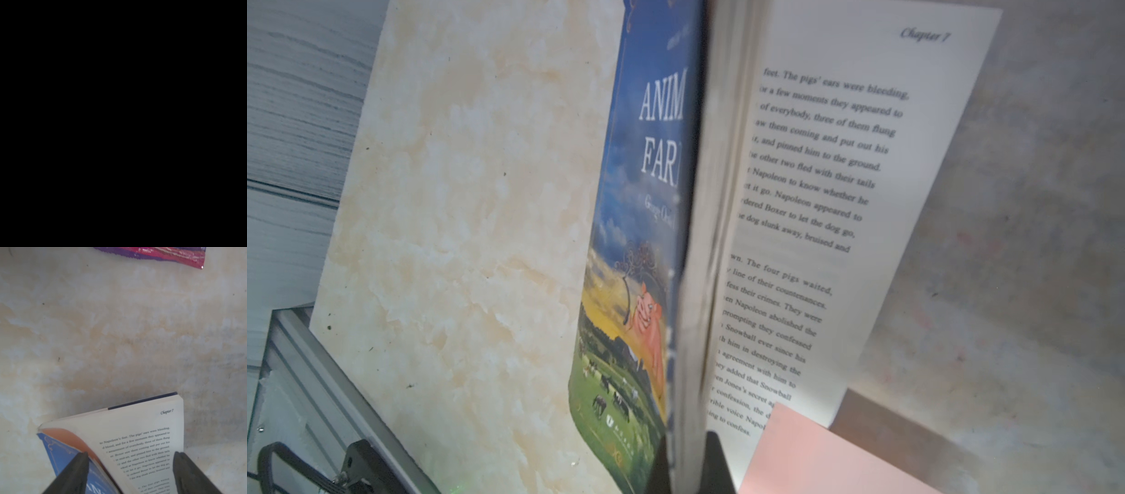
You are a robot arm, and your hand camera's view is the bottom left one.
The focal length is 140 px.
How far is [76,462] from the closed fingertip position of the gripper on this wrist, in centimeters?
3.3

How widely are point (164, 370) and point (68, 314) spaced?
12.7 centimetres

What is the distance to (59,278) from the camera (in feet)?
0.483

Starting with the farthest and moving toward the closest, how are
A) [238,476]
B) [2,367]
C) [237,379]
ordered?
[238,476] → [237,379] → [2,367]

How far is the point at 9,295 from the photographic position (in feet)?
0.472

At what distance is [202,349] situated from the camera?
177 mm

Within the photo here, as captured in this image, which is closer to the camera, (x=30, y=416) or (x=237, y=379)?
(x=30, y=416)

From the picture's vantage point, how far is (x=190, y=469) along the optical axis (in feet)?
0.234

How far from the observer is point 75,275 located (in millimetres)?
148

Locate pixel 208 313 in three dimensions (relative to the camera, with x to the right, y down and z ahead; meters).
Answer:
(0.105, -0.066, 0.171)

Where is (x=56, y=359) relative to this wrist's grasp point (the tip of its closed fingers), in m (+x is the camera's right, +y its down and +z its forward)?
(-0.077, -0.064, 0.064)

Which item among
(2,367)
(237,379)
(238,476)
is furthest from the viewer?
(238,476)

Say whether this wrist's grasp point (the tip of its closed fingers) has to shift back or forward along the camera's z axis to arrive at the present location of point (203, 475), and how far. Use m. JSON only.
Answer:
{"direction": "back", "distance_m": 0.027}

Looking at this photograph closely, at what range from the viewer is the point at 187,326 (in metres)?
0.171

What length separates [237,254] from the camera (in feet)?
0.545

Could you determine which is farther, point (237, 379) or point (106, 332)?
point (237, 379)

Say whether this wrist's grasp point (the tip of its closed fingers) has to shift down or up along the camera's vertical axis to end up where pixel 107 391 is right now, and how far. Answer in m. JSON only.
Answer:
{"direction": "up", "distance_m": 0.028}

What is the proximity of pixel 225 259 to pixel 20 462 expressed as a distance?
0.338 meters

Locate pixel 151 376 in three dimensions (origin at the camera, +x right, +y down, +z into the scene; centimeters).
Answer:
(3.6, 0.8, 17.3)

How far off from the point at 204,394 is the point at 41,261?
23.8 cm

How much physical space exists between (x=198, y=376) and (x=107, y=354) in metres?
0.121

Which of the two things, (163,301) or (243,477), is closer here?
(163,301)

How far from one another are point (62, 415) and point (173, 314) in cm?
17.5

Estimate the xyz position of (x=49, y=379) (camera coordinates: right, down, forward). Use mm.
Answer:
(-85, 10, 159)

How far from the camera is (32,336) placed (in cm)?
15.1

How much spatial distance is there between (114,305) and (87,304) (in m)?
0.030

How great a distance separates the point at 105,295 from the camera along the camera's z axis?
15.5 centimetres
